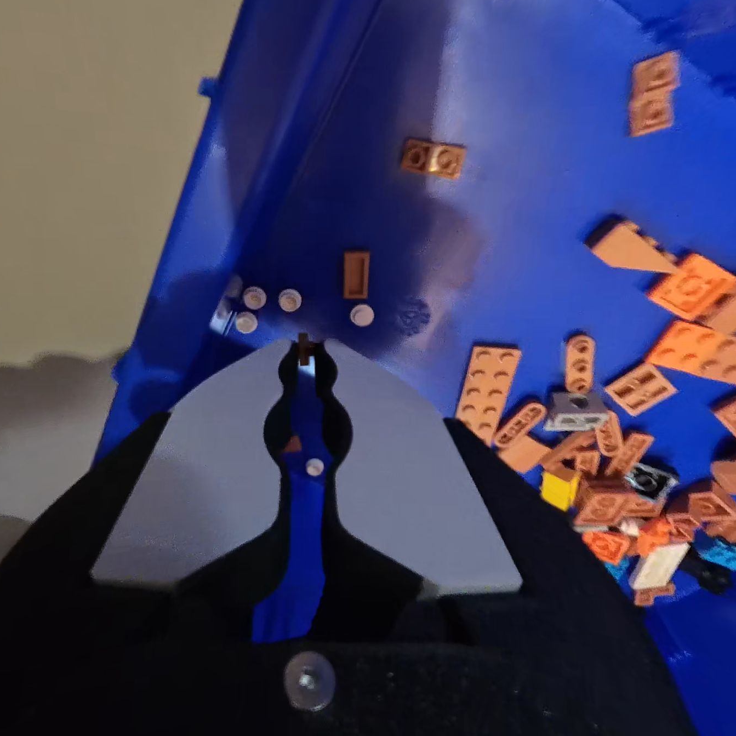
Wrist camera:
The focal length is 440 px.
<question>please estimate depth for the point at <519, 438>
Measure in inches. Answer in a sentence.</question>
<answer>Measured from the camera, the point at <519, 438> is 7.1 inches away.</answer>
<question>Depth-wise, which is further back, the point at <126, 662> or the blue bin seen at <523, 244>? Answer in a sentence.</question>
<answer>Out of the point at <126, 662> and the blue bin seen at <523, 244>, the one further from the camera is the blue bin seen at <523, 244>.</answer>
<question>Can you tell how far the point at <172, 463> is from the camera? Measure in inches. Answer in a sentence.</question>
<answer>The point at <172, 463> is at a depth of 3.1 inches.</answer>
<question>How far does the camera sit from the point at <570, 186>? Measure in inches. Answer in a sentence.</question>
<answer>In camera coordinates, the point at <570, 186> has a depth of 5.3 inches.</answer>
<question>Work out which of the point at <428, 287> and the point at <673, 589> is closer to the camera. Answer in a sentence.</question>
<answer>Between the point at <428, 287> and the point at <673, 589>, the one that comes first in depth is the point at <428, 287>.</answer>
